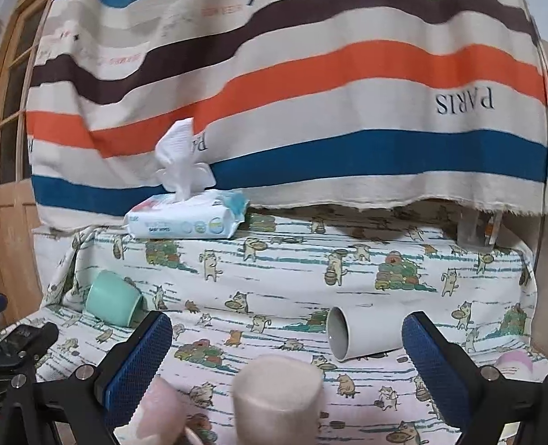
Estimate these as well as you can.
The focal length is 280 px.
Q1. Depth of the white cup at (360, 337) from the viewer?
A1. 33.4 cm.

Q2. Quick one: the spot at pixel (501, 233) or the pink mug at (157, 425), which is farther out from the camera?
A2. The spot at pixel (501, 233).

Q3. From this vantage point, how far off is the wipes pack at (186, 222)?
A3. 43.5 cm.

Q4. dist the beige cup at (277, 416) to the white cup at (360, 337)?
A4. 20.5 cm.

